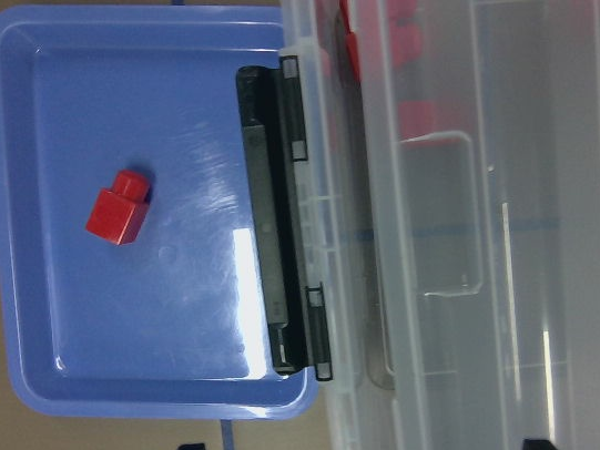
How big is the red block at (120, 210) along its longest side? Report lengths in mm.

60 mm

